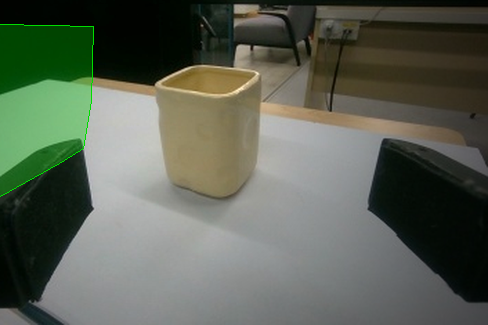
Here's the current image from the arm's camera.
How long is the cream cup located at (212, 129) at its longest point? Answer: Estimated 0.137m.
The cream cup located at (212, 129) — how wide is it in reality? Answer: About 0.096m.
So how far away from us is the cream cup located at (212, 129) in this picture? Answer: The cream cup located at (212, 129) sits about 0.258m away.
